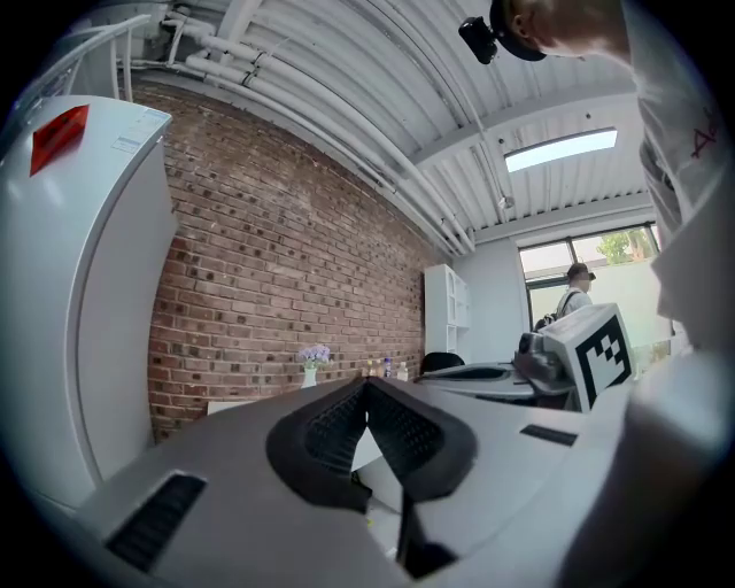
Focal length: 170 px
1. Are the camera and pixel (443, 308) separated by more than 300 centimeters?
Nope.
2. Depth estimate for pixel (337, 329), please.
Measured from the camera, pixel (337, 329) is 110.3 centimeters away.
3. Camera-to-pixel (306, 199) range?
Pixel (306, 199) has a depth from the camera of 104.7 centimeters.
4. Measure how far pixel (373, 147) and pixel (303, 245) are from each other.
Pixel (373, 147) and pixel (303, 245) sit about 123.5 centimeters from each other.
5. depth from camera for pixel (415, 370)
The distance between the camera and pixel (415, 370) comes out to 168.1 centimeters.
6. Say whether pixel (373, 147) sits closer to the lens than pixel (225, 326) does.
Nope.
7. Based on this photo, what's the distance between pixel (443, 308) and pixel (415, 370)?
The Euclidean distance from pixel (443, 308) to pixel (415, 370) measures 70.7 centimeters.
